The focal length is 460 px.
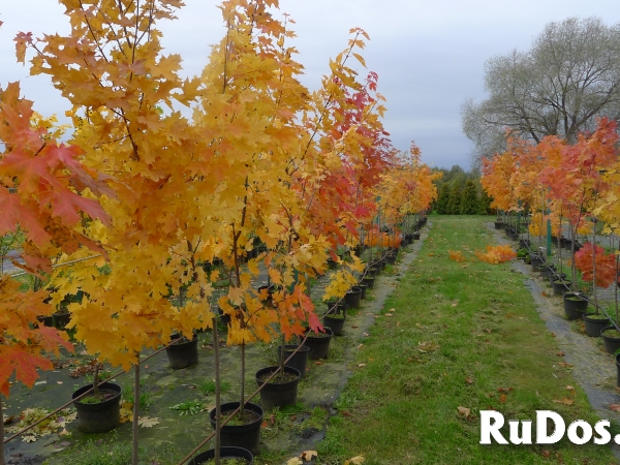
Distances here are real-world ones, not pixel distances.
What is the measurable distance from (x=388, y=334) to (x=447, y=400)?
2.37m

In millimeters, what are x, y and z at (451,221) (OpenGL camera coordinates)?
(8766, 682, -29726)

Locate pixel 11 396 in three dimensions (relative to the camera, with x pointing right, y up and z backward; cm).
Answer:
(-339, -186, -506)

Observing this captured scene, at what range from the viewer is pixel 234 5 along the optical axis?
10.4 feet

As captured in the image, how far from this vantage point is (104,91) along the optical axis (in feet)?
6.90

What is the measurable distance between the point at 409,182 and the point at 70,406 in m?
13.8

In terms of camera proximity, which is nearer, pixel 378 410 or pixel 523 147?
pixel 378 410

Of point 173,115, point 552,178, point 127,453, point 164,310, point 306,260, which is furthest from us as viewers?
point 552,178

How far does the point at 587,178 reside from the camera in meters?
7.65

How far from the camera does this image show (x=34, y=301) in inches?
69.6

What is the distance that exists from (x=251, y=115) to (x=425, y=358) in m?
4.51

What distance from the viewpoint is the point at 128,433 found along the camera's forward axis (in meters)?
4.23

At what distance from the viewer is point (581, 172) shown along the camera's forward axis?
7814mm

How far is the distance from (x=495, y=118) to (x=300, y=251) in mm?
31427

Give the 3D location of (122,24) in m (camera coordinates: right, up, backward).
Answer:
(-0.94, 1.05, -2.28)

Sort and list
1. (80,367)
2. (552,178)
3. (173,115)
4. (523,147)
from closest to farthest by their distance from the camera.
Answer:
1. (173,115)
2. (80,367)
3. (552,178)
4. (523,147)

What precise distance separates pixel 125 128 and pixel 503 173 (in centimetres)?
1968

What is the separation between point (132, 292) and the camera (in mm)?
2532

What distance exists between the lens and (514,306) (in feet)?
29.9

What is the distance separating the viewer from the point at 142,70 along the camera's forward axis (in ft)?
6.52

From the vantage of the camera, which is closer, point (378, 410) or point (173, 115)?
point (173, 115)

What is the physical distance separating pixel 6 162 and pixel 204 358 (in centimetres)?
517

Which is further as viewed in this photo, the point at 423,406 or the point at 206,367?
the point at 206,367
